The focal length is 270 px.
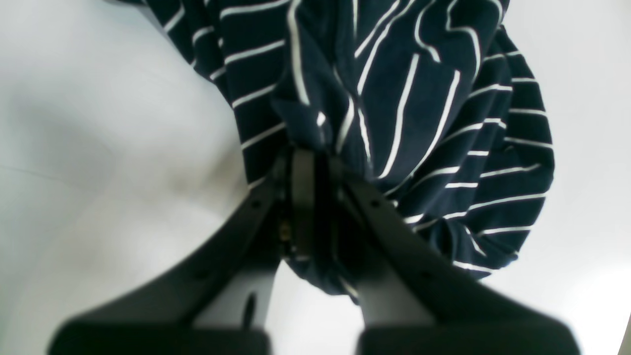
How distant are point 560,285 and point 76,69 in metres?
0.479

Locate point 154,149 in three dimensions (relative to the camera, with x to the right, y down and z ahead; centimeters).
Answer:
(-10.9, -1.9, 18.1)

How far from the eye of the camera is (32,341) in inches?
6.60

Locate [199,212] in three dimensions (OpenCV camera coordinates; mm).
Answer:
(-81, 24, 187)

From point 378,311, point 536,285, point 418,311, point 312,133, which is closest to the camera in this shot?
point 418,311

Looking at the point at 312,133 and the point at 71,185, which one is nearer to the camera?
the point at 312,133

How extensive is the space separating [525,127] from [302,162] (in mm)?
233

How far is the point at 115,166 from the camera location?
177 mm

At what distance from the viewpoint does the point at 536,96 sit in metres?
0.232

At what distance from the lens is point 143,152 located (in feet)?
0.591

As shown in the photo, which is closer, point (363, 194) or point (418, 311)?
point (418, 311)

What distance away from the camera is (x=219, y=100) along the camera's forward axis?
19.0 cm

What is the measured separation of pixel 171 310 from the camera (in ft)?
0.158

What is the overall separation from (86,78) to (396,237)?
0.215 meters

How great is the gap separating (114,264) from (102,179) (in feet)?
0.184

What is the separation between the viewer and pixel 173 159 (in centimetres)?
18.4

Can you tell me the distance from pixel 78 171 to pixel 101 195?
0.021 metres

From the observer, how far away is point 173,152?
0.184m

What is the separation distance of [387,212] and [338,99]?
5.1 cm

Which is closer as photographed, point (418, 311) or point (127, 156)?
point (418, 311)

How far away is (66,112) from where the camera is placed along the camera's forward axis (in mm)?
171

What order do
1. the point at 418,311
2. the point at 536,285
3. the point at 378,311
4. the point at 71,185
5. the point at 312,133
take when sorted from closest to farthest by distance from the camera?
1. the point at 418,311
2. the point at 378,311
3. the point at 312,133
4. the point at 71,185
5. the point at 536,285

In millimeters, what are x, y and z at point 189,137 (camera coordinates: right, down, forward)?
(-88, -28, 186)
